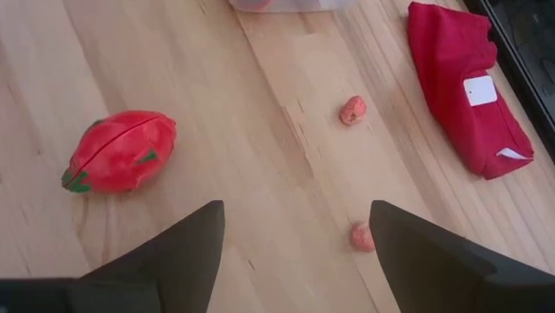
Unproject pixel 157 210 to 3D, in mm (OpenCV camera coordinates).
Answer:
(-87, 39, 221)

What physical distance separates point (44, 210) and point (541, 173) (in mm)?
580

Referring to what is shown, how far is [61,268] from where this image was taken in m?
0.189

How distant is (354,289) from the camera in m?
0.268

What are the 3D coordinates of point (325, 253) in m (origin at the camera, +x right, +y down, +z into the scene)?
(0.041, 0.084, 0.266)

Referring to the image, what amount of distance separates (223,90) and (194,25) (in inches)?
2.62

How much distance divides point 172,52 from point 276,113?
10.3cm

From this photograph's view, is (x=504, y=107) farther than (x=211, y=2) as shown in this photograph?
Yes

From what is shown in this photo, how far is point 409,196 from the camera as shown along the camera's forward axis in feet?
1.064

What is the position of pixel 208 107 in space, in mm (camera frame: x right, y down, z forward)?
(-58, -41, 258)

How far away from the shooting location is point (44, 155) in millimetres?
201

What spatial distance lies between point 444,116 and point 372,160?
119mm

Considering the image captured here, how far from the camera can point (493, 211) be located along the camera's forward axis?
374 millimetres

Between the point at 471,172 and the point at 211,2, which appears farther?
the point at 471,172

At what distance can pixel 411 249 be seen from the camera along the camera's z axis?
8.2 cm

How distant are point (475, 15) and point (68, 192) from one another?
0.484m

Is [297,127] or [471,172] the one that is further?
[471,172]

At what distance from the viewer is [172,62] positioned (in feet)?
0.840

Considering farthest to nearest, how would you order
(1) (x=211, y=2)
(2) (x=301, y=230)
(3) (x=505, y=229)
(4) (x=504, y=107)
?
1. (4) (x=504, y=107)
2. (3) (x=505, y=229)
3. (1) (x=211, y=2)
4. (2) (x=301, y=230)

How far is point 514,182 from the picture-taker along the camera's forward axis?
1.332ft

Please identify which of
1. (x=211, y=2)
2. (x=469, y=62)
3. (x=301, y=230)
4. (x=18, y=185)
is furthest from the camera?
(x=469, y=62)

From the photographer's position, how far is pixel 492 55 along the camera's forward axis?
0.330 metres

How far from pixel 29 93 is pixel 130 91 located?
64 millimetres
